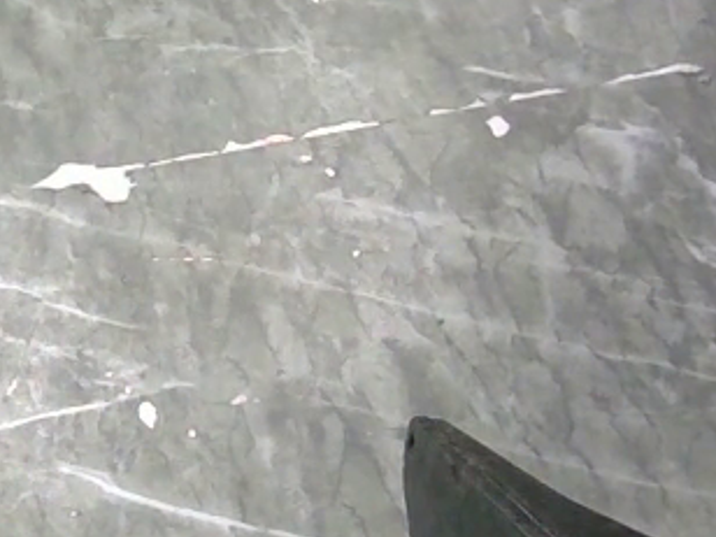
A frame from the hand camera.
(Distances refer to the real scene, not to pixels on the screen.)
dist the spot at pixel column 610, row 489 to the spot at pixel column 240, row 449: 10.5 cm
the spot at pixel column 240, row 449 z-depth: 30.3 cm
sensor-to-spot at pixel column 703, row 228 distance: 32.0 cm
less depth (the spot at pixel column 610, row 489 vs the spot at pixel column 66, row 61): the spot at pixel column 610, row 489
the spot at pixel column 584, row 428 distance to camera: 30.2 cm
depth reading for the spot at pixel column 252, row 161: 33.3 cm
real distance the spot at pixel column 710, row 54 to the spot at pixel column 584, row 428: 12.5 cm
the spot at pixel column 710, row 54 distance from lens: 33.9 cm
